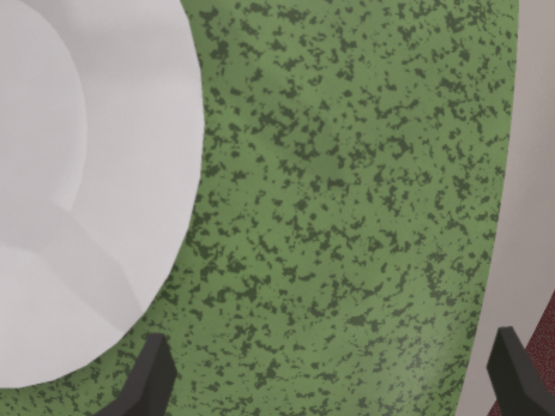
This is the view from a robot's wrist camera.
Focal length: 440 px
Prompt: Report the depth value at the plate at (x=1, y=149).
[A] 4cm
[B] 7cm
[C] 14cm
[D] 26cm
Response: [C]

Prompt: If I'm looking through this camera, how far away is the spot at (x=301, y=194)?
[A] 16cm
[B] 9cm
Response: [A]

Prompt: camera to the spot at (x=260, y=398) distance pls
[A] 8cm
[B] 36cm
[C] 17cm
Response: [C]

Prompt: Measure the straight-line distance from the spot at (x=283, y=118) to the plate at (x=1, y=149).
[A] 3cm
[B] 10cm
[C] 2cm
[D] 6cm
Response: [B]

